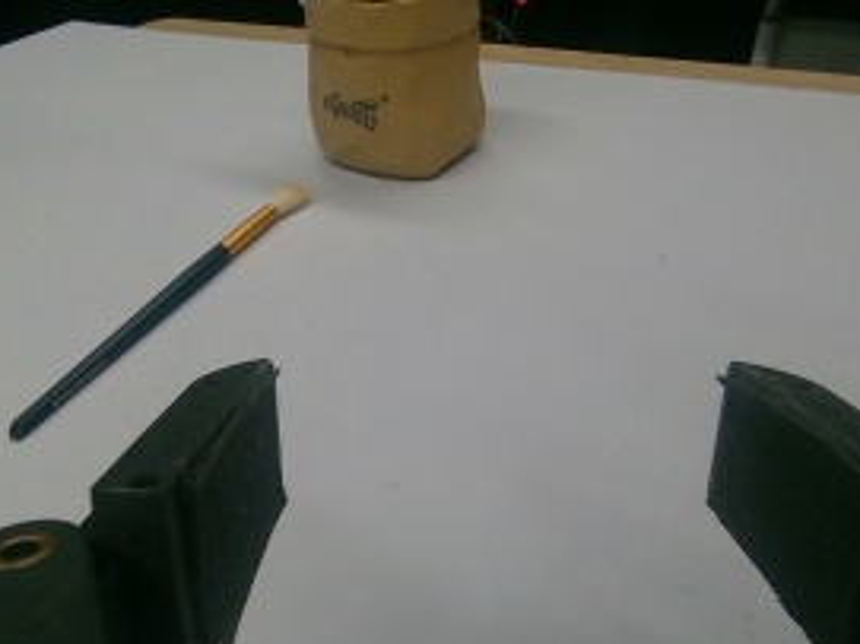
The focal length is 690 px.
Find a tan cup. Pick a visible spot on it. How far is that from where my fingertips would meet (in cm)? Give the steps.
Where the fingertips would meet: pixel (491, 420), depth: about 11.2 cm
Tan cup: pixel (395, 74), depth: about 28.9 cm
Forward = object depth - fingertip depth = 28.9 - 11.2 = 17.7 cm
Right of the fingertips: about -2.6 cm
Down from the fingertips: about -13.5 cm
Straight-line distance = sqrt(forward^2 + right^2 + down^2) = sqrt(17.7^2 + (-2.6)^2 + (-13.5)^2) = 22.4 cm
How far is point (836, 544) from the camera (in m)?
0.074
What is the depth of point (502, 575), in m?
0.165
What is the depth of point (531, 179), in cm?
31.7
